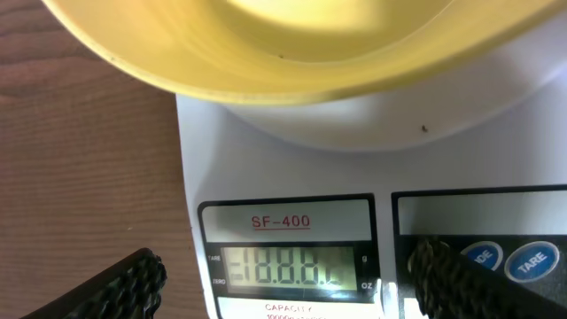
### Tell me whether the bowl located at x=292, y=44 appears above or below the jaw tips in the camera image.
Above.

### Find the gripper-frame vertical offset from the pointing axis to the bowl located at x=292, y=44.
Up 6.5 cm.

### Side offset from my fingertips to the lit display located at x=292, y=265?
Right 0.4 cm.

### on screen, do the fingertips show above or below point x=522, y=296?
Above.

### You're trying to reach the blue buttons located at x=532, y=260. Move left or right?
Right.

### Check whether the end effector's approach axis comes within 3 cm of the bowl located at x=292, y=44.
No.

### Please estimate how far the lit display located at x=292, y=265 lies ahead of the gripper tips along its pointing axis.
1.0 cm.

